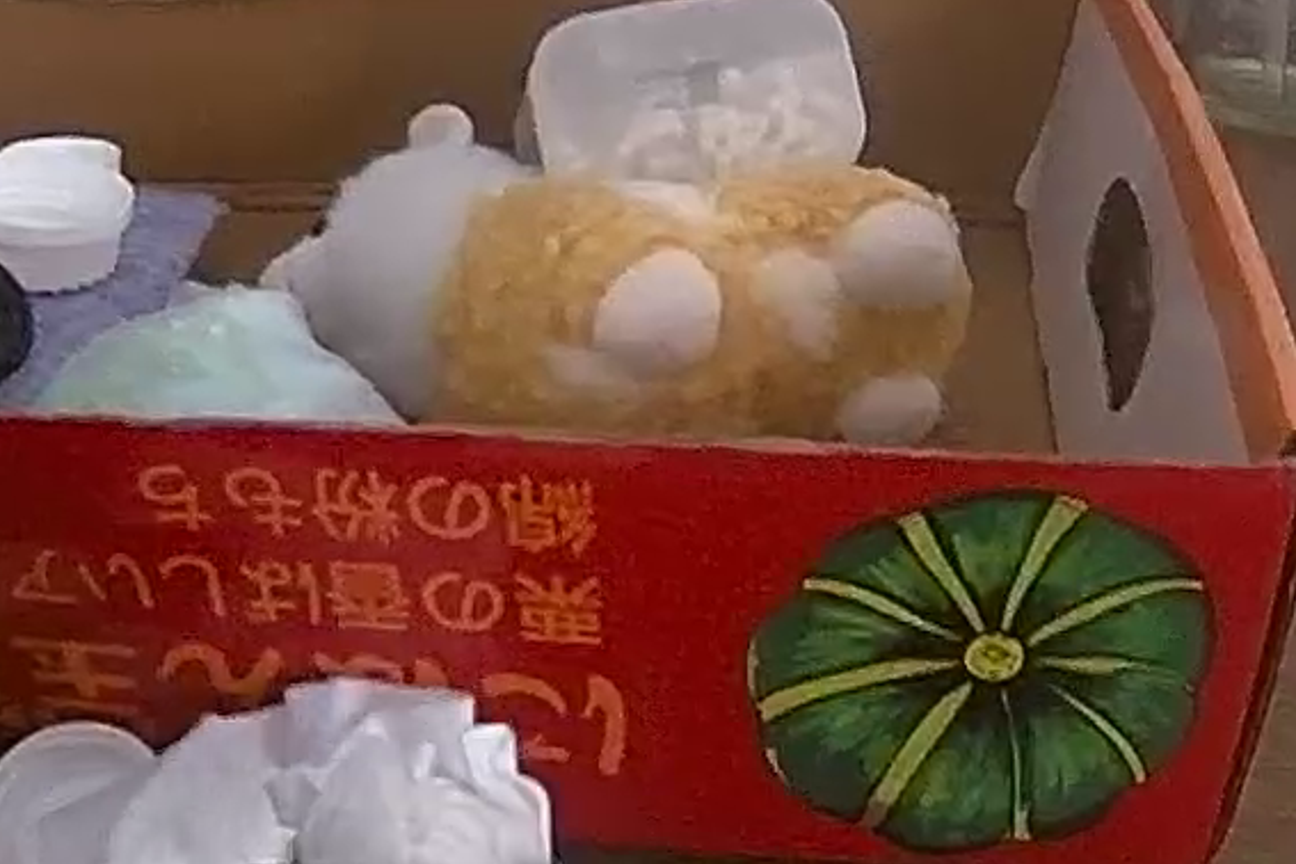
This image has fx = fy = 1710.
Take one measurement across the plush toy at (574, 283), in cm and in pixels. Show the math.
Actual size ≈ 12.9 cm
Edges: (301, 243), (961, 341)
Size in pixels = √((961 - 301)² + (341 - 243)²) = 667 px
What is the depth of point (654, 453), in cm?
19.9
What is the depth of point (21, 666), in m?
0.24
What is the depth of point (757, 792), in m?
0.23
